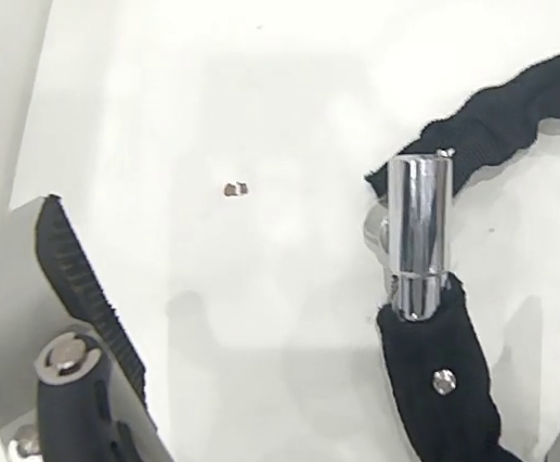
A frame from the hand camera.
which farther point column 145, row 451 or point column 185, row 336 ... point column 185, row 336
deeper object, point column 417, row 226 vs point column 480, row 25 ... point column 480, row 25
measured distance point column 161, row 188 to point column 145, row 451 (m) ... 0.137
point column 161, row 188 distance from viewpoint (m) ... 0.211
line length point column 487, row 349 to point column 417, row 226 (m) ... 0.059
